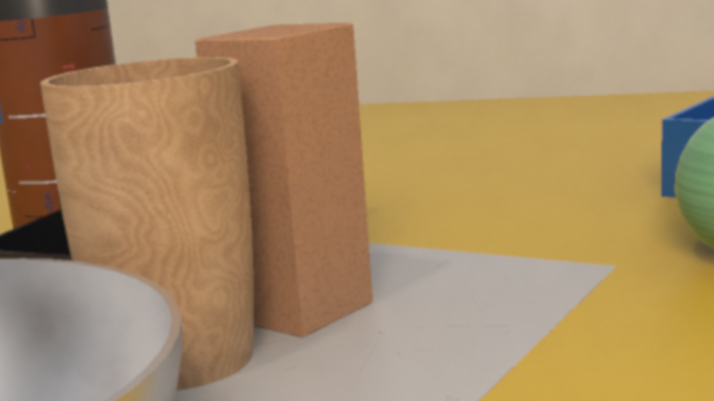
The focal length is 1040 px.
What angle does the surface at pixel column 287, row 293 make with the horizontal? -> Around 90 deg.
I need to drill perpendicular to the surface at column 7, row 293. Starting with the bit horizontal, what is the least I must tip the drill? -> Around 14 deg.
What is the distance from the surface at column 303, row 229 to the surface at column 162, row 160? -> Around 0.08 m.
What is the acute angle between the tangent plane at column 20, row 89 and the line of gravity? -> Around 0 deg.
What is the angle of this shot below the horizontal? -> Around 14 deg.
